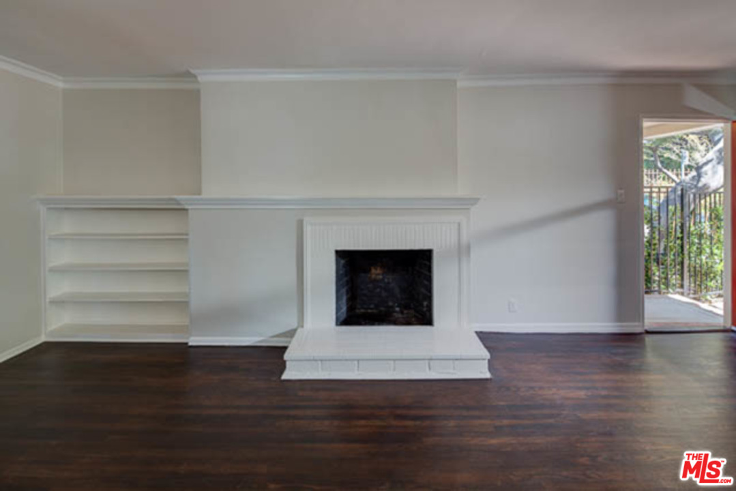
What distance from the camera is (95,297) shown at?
4.02 metres

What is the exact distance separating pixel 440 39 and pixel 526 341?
2.47m

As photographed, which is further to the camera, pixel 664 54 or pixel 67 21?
pixel 664 54

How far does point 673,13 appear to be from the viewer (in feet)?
8.87

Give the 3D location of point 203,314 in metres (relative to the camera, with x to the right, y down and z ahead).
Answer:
(-1.36, 0.57, 3.87)

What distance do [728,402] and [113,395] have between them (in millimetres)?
3631

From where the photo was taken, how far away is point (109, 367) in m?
3.36

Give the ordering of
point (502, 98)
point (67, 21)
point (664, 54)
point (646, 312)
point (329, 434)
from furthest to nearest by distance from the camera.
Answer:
point (646, 312) > point (502, 98) > point (664, 54) > point (67, 21) > point (329, 434)

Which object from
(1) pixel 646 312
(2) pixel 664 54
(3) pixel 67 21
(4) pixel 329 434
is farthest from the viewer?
(1) pixel 646 312

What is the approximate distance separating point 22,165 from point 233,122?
5.54ft

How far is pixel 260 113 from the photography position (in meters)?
3.87

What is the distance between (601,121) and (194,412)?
3.89 meters

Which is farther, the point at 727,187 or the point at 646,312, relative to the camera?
the point at 646,312

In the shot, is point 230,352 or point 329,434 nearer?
point 329,434

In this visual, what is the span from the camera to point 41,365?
3.40m

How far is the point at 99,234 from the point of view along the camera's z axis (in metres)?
4.16

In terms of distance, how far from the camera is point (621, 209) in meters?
4.10

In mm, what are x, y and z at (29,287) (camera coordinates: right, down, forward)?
(-2762, 342, 3816)

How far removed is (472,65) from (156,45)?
233 cm

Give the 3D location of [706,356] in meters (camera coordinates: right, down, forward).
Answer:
(2.52, 0.83, 3.49)

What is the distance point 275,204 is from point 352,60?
4.16 feet

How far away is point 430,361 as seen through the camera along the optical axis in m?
3.14

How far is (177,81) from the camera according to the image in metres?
4.10
